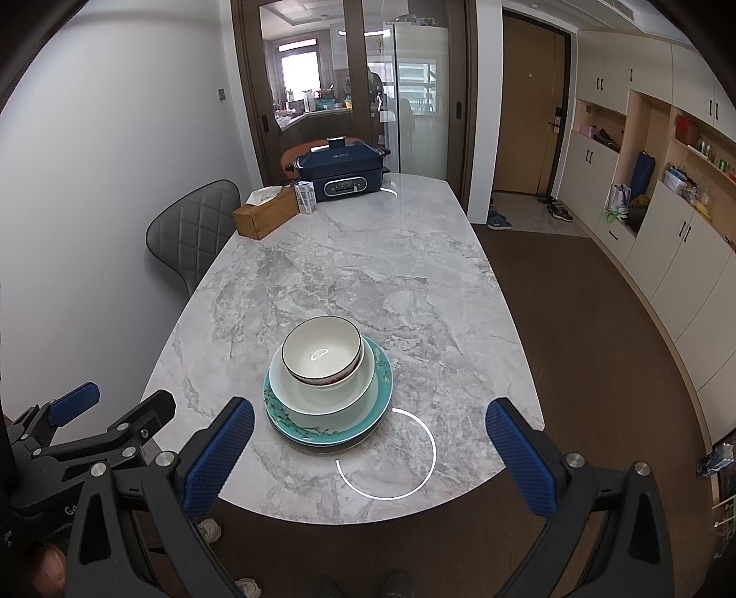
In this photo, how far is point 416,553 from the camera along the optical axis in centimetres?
87.8

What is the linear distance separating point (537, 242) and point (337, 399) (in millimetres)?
2710

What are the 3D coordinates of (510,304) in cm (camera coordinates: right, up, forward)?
(99.9, 11.8, 176.9)

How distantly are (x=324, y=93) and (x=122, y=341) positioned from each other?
6.657 feet

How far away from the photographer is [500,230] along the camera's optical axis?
8.009 feet

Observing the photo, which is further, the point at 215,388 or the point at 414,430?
the point at 215,388

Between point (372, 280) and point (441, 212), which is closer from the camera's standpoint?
point (372, 280)

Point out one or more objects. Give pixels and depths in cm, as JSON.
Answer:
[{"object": "marble bench", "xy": [368, 257], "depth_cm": 72.3}, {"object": "bowl", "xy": [321, 352], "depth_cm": 41.1}]

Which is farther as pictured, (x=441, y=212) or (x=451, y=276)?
(x=441, y=212)

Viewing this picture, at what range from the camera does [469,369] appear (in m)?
0.482

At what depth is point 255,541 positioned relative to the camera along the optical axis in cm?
91.6

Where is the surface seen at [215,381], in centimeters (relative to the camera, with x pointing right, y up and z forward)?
(-30.0, -12.0, 49.9)

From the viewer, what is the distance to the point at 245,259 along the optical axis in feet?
2.538

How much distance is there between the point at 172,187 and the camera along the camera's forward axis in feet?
3.343

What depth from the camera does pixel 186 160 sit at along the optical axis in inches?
42.77

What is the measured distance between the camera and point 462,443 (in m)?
0.394

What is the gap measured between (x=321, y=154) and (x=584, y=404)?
1.823m

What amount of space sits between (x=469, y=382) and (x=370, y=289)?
305 mm
